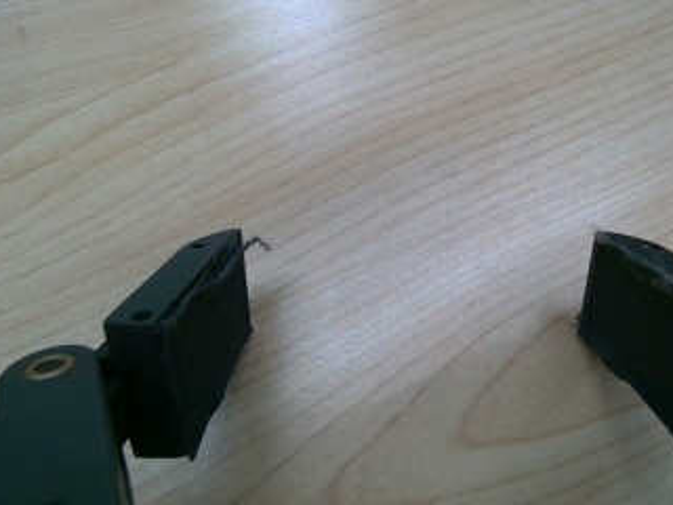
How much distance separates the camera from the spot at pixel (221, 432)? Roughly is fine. ~10 centimetres
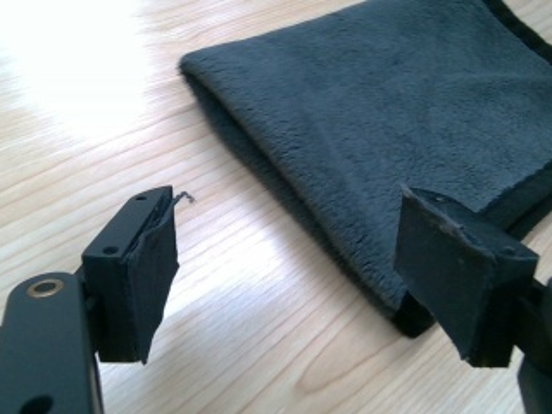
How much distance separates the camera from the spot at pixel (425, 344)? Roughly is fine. ~14 centimetres
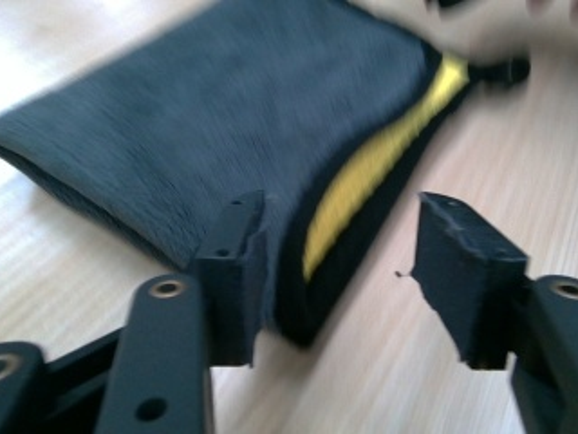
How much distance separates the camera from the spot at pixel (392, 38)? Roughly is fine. ~24 centimetres
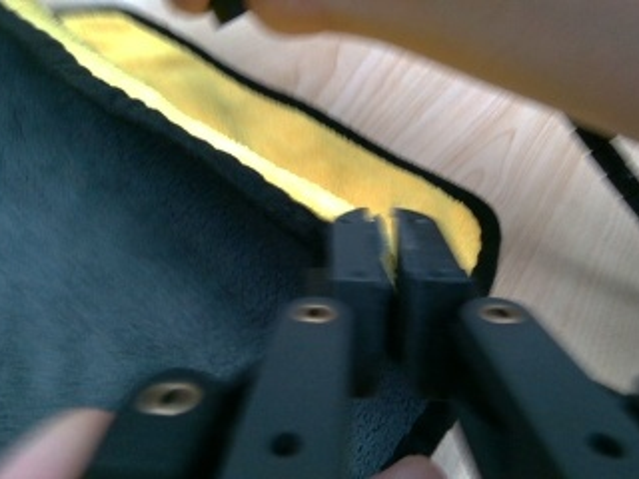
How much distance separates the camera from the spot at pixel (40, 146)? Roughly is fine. ~22 centimetres
